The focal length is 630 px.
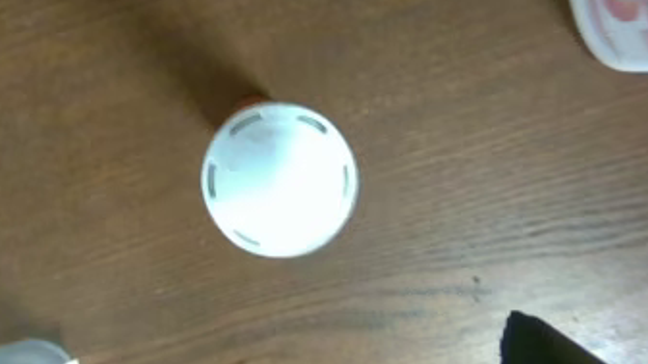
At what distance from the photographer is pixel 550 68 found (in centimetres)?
29.0

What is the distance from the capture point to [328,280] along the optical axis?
292 millimetres

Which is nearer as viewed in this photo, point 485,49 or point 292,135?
point 292,135

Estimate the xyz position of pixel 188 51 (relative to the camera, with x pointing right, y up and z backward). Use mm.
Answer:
(-59, 57, -264)

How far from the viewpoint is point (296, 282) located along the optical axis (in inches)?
11.42

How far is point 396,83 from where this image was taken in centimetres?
28.1

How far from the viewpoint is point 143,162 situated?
10.62 inches

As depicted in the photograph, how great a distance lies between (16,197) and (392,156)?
0.169 metres

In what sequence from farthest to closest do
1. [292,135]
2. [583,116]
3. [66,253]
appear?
[583,116] > [66,253] > [292,135]

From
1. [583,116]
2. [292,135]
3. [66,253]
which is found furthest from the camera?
[583,116]

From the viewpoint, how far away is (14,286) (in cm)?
27.1

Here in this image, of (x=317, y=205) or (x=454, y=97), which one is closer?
(x=317, y=205)

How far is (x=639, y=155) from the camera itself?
30.3cm

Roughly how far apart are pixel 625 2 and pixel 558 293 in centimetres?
13.2

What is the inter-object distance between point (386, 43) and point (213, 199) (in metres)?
0.159

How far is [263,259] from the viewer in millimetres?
286

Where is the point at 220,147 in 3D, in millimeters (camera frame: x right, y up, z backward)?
(-23, 8, -139)

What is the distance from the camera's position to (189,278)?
0.283 m

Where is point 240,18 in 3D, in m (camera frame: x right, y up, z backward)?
(-0.036, 0.071, -0.265)

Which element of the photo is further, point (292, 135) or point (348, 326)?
point (348, 326)

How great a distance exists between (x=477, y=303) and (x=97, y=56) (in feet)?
0.666

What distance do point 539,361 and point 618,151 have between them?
0.233 metres
